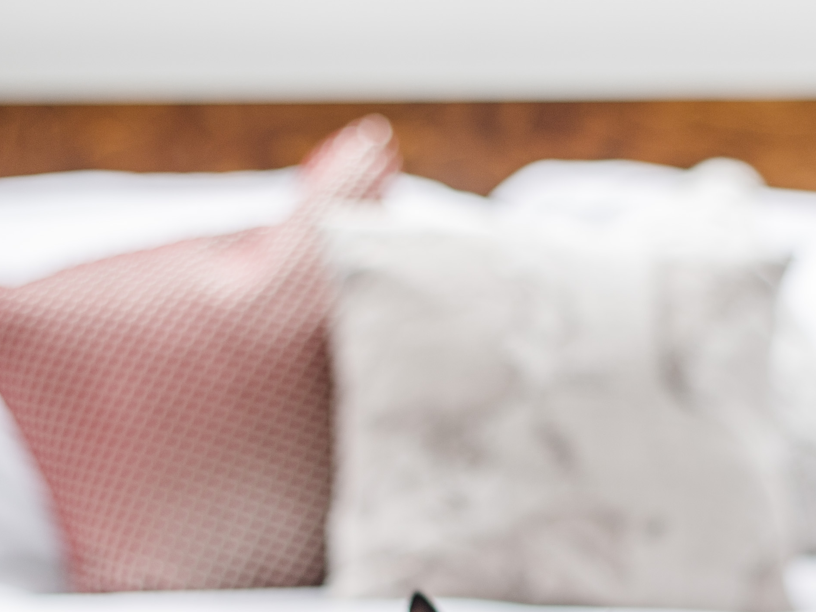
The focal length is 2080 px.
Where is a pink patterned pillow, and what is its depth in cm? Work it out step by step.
Location: (186, 391)
Edge pixels: (80, 587), (370, 117)
Apparent span = sqrt((370 - 80)^2 + (587 - 117)^2) = 552 px
True span: about 42.1 cm
Depth = focal length * true span / apparent span = 2080 * 42.1 / 552 = 158.6 cm
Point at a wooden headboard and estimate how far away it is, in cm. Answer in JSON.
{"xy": [434, 145], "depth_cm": 206.5}
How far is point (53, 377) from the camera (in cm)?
158.6
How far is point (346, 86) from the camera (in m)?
2.080
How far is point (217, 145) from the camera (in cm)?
205.6
